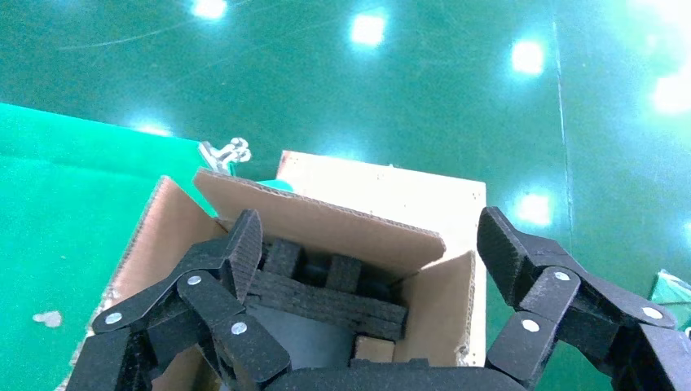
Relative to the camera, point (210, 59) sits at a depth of fifty-four centimetres.
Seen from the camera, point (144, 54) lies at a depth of fifty-three centimetres.
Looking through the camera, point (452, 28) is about fifty-eight centimetres away.
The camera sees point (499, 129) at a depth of fifty-four centimetres.
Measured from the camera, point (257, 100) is fifty-three centimetres away.
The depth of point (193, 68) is fifty-three centimetres.
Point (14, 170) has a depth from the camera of forty-eight centimetres.
